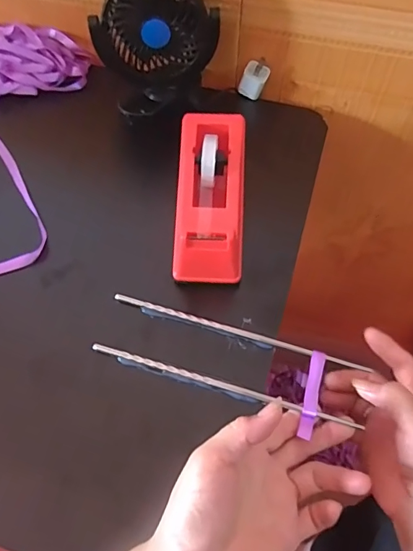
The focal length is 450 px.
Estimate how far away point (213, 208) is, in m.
0.380
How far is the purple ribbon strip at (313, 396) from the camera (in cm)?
35.6
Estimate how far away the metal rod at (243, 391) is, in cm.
36.5
